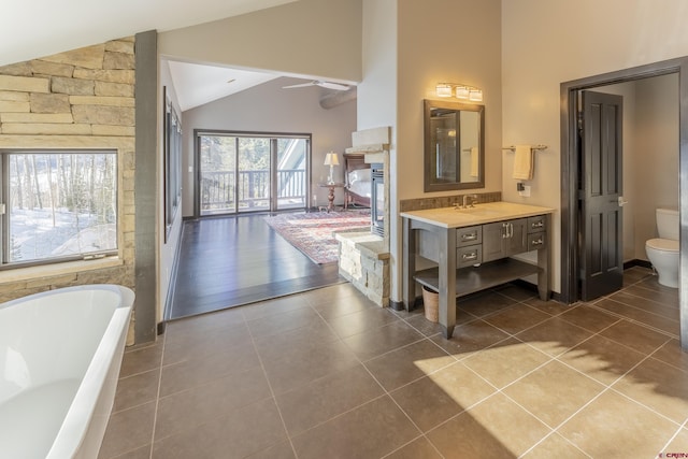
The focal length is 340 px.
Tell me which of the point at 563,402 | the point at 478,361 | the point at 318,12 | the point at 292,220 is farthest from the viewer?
the point at 292,220

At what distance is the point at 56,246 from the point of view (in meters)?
2.52

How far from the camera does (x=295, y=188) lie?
994 centimetres

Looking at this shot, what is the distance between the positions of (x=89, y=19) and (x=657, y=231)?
587cm

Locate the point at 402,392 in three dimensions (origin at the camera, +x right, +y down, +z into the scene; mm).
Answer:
(357, 995, 2062)

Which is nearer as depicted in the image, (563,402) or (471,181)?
(563,402)

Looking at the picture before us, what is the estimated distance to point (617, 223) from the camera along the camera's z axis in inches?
141

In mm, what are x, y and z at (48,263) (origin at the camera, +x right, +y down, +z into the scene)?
(-2138, 249, 2453)

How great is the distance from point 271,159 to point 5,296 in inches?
297

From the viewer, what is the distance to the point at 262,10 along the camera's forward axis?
9.84 ft

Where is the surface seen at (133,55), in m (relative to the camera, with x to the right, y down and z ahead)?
(-1.56, -1.29, 2.51)

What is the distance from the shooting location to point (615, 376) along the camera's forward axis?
85.9 inches

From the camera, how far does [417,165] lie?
127 inches

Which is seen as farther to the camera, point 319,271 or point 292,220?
point 292,220

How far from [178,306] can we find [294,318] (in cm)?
119

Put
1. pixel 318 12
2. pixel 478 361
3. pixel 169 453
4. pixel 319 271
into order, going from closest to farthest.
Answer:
1. pixel 169 453
2. pixel 478 361
3. pixel 318 12
4. pixel 319 271

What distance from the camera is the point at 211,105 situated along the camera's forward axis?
328 inches

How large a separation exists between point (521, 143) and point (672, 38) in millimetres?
1307

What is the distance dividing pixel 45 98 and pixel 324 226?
545cm

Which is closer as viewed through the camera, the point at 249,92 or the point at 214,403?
the point at 214,403

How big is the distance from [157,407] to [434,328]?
2090 millimetres

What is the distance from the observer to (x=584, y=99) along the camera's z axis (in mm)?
3141

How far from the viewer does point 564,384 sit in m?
2.12
